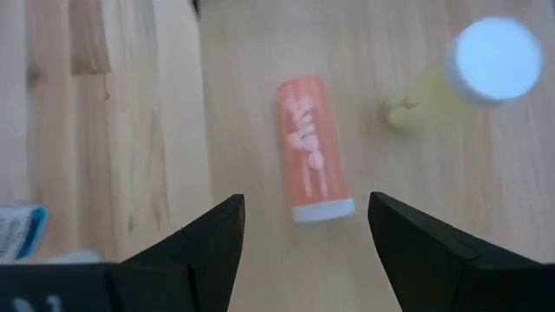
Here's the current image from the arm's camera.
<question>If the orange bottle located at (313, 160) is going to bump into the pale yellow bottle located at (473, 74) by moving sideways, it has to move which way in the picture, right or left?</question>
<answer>Right</answer>
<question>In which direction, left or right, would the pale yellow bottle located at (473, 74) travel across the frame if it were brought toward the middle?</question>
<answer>Left</answer>
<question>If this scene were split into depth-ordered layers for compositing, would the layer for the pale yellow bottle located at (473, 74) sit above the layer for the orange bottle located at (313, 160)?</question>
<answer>Yes</answer>
